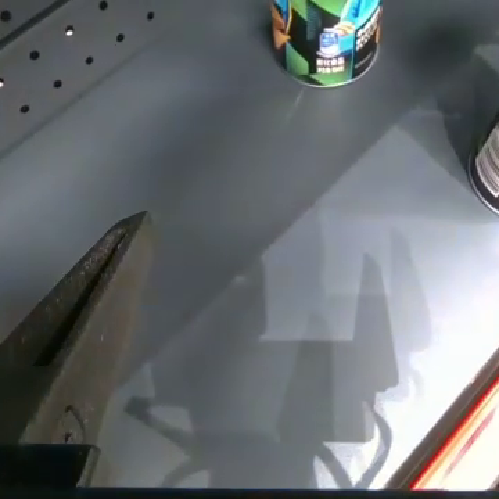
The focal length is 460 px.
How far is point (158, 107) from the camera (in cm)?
28.2
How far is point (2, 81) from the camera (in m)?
0.252
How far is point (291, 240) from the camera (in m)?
0.248
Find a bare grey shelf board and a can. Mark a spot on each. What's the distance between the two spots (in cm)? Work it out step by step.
Bare grey shelf board: at (336, 307), depth ≈ 23.4 cm
Can: at (326, 29), depth ≈ 24.3 cm
Gap across the image ≈ 14.6 cm
Depth gap = 24.3 - 23.4 = 0.9 cm
Total distance = sqrt(gap across the image^2 + depth gap^2) = sqrt(14.6^2 + 0.9^2) = 14.6 cm
